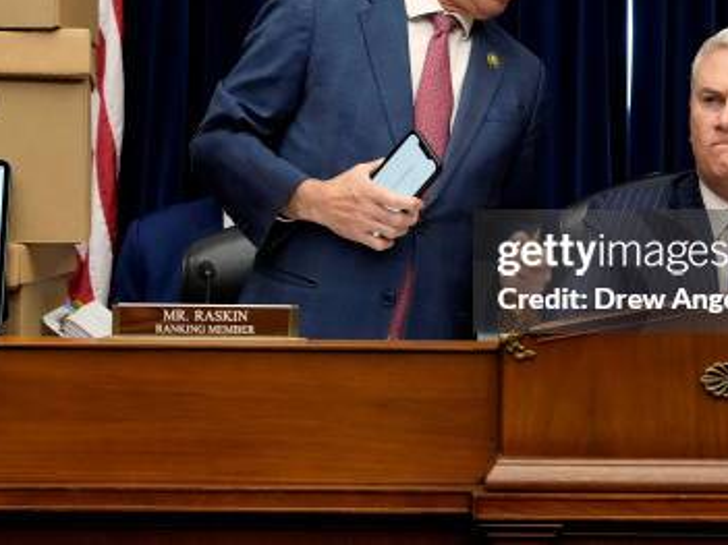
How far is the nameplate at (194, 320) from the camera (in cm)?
200.4
